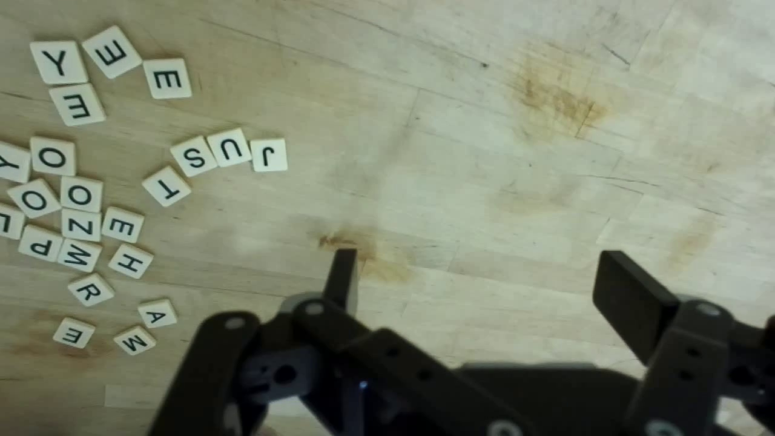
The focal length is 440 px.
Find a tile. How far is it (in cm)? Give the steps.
Position in the image: (55, 53)
Endpoints: (57, 41), (60, 84)
Apparent span = sqrt((60 - 57)^2 + (84 - 41)^2) = 43 px
Real span: about 1.9 cm
Depth = focal length * real span / apparent span = 440 * 1.9 / 43 = 19.4 cm
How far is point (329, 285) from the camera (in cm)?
13.0
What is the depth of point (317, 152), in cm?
25.7
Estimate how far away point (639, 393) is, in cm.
7.7
